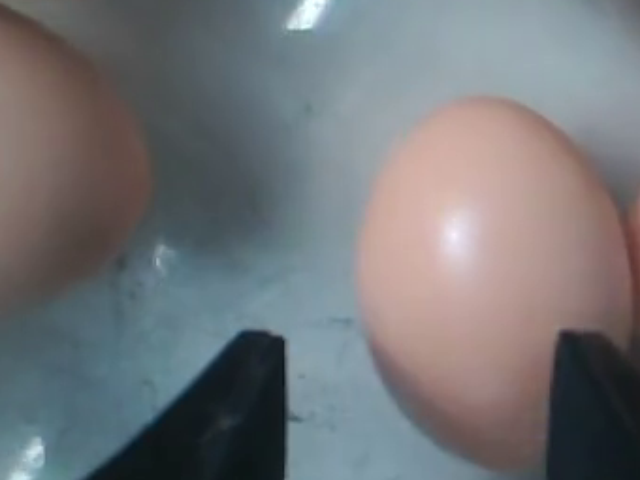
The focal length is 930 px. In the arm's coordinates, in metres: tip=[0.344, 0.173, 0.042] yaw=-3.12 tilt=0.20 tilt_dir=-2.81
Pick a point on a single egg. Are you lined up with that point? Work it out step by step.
Single egg: at (492, 273)
Where the gripper would land: (415, 368)
Offset right in the picture ~ 0.010 m
Offset up in the picture ~ 0.014 m
Picture right, in the arm's axes = (cos(yaw), sin(yaw)) = (cos(-3.12), sin(-3.12)) = (-1.000, -0.022)
Picture up, in the arm's axes = (-sin(yaw), cos(yaw)) = (0.022, -1.000)
Move = offset right * picture right + offset up * picture up = 0.010 * (-1.000, -0.022) + 0.014 * (0.022, -1.000) = (-0.010, -0.014) m
New position = tip + move = (0.344, 0.173) + (-0.010, -0.014) = (0.334, 0.159) m
Distance to move = sqrt((-0.010)**2 + (-0.014)**2) = 0.017 m
Lined up (within 0.02 m)? 0.017 < 0.02, so yes
